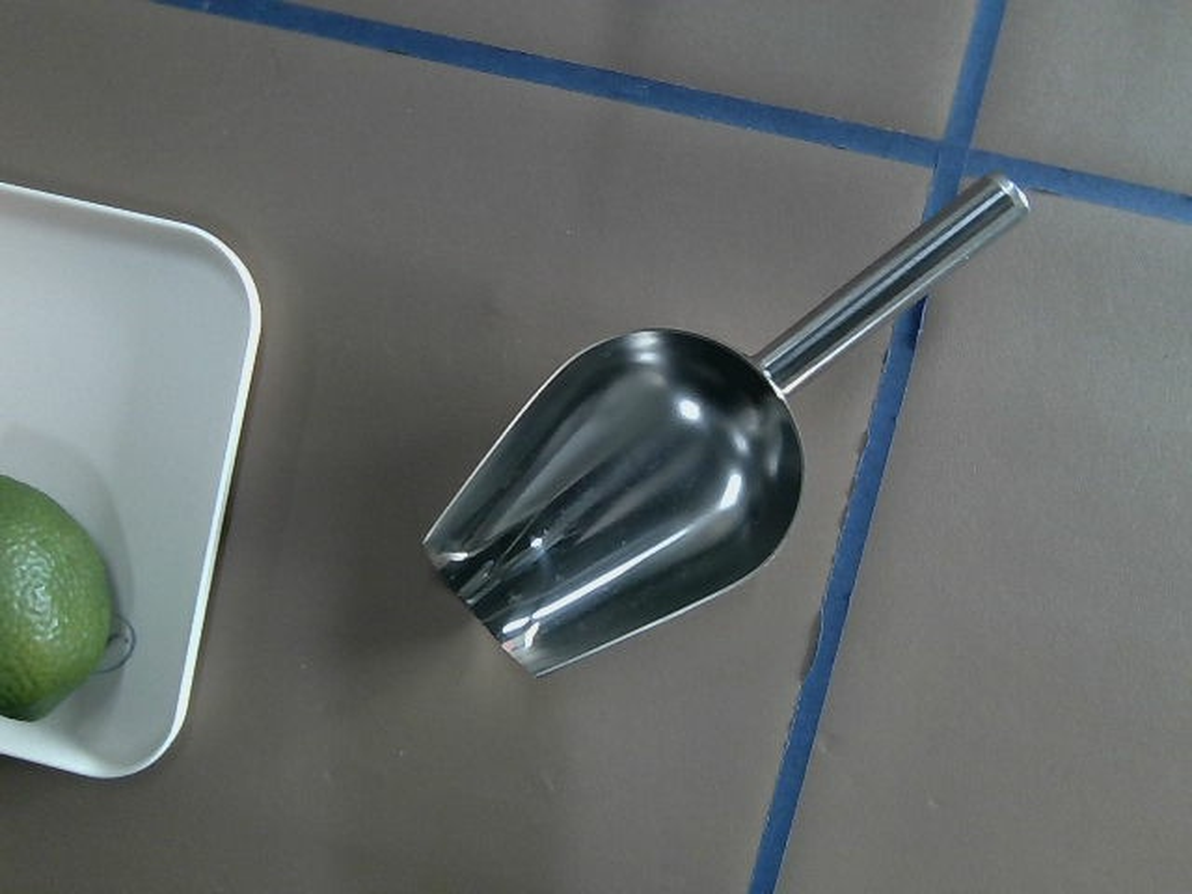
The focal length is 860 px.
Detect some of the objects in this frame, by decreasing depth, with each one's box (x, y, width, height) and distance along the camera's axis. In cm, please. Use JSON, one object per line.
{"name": "white tray", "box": [0, 184, 259, 593], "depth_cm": 33.9}
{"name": "green fruit", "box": [0, 475, 112, 246], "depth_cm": 30.9}
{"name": "metal scoop", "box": [425, 175, 603, 499], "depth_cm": 30.7}

